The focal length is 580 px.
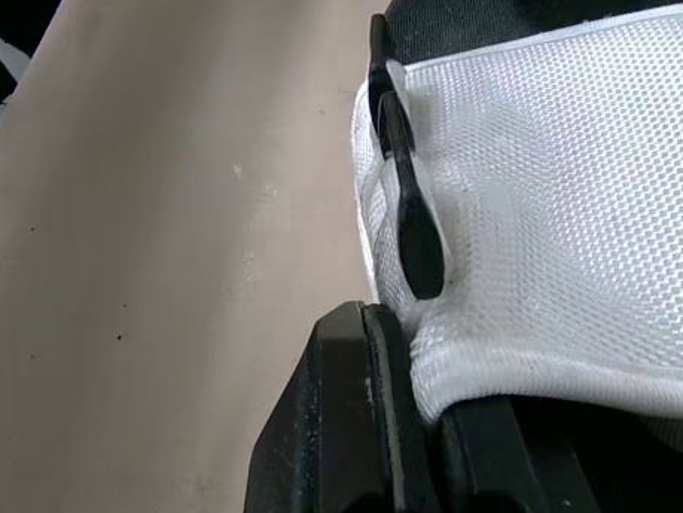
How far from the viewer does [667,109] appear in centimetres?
10.0

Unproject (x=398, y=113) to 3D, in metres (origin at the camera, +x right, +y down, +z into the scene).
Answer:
(0.010, -0.024, 0.099)

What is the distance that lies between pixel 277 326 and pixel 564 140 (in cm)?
8.6

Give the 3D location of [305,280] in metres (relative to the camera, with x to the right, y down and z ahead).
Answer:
(-0.010, 0.007, 0.160)

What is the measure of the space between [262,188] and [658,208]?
0.391 ft

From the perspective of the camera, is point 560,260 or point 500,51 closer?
point 560,260

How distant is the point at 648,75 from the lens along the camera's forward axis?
106 mm

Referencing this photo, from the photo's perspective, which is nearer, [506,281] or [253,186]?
[506,281]

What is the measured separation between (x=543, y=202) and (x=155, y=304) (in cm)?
11.4

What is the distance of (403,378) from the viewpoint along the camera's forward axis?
64 millimetres

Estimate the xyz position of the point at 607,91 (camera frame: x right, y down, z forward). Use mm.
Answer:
(50, -31, 108)

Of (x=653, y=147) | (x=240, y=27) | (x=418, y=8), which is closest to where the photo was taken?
(x=653, y=147)

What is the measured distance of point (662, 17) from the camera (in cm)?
11.1

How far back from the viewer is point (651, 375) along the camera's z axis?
2.71 inches

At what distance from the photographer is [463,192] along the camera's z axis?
0.09 meters

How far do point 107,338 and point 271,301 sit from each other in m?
0.05

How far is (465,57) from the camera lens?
11.8 cm

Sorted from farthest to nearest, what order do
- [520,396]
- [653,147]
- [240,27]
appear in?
[240,27] > [653,147] > [520,396]

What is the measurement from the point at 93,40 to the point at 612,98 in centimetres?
19.0

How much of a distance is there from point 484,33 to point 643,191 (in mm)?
53

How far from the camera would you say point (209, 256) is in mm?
171

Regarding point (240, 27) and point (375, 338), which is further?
point (240, 27)

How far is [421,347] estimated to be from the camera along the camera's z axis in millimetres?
67
